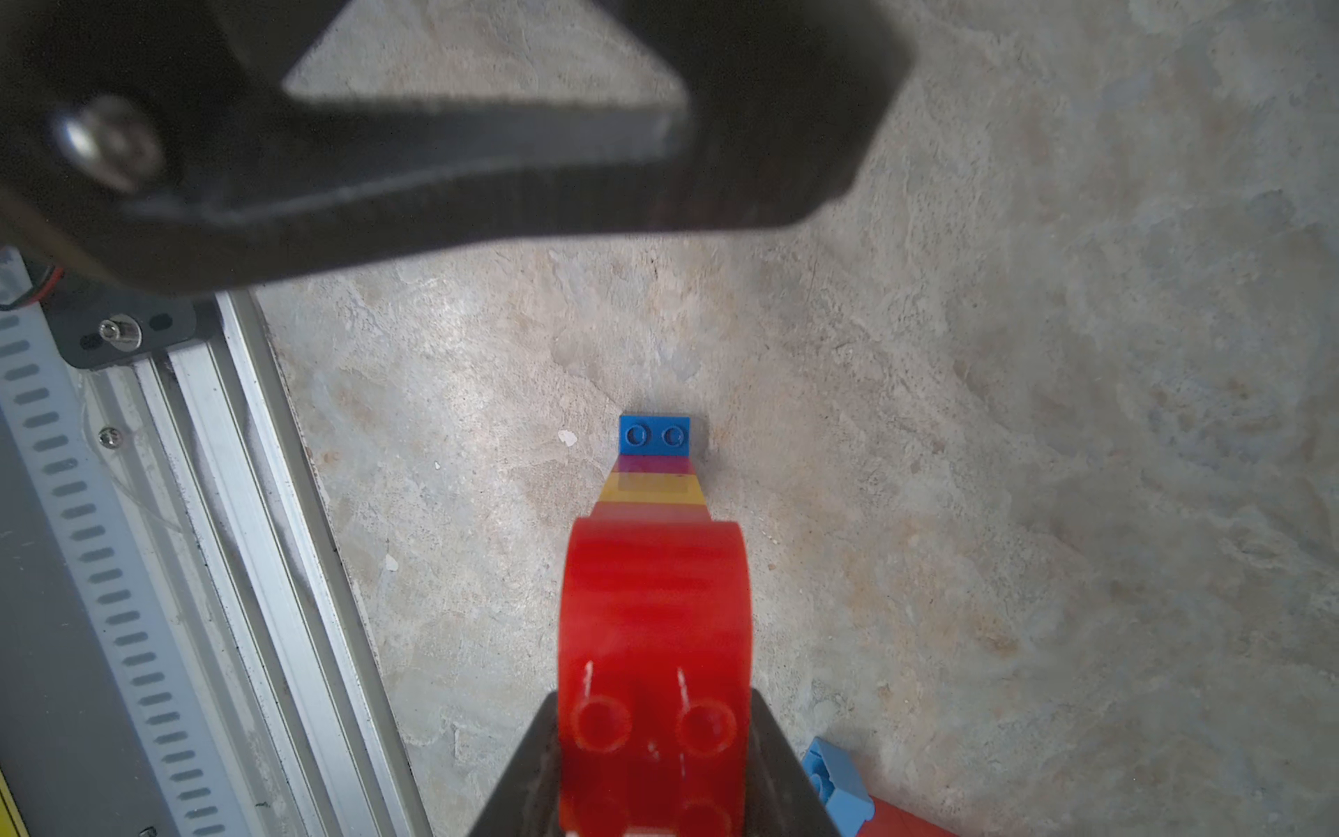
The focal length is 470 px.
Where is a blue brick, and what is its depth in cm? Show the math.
Pixel: (648, 434)
Opposite edges: (619, 434), (689, 436)
Size in pixels = √((689 − 619)² + (436 − 434)²) = 70 px
Physical size ≈ 3.2 cm
Depth = focal length × physical size ÷ size in pixels = 470 × 3.2 ÷ 70 = 21.5 cm
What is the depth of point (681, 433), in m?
0.214
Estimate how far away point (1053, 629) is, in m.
0.239
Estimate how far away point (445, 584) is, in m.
0.244
